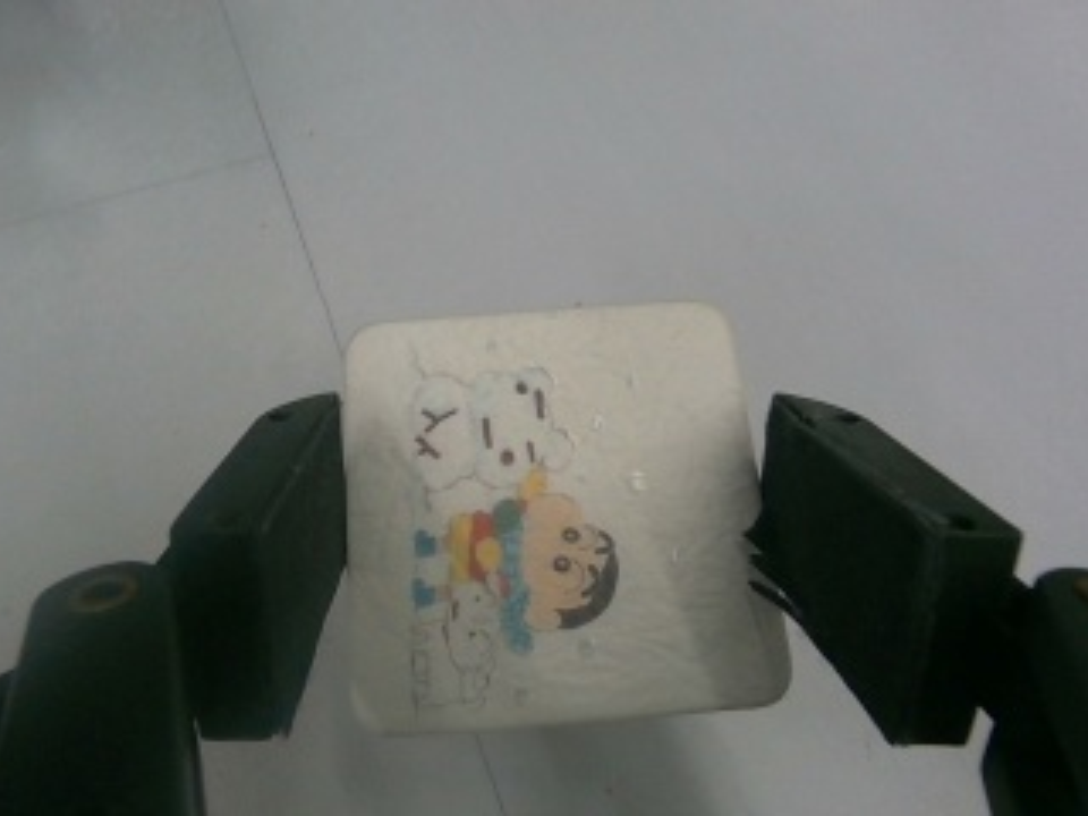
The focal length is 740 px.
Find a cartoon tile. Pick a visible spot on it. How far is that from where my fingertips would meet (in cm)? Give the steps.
Where the fingertips would meet: pixel (546, 450), depth ~ 11.2 cm
Cartoon tile: pixel (552, 453), depth ~ 8.7 cm
Forward = object depth - fingertip depth = 8.7 - 11.2 = -2.5 cm
Right of the fingertips ~ -0.1 cm
Down from the fingertips ~ -0.1 cm
Distance = sqrt(forward**2 + right**2 + down**2) = sqrt((-2.5)**2 + (-0.1)**2 + (-0.1)**2) = 2.5 cm
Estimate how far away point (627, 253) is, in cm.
18.1
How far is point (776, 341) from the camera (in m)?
0.170
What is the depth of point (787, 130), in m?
0.201
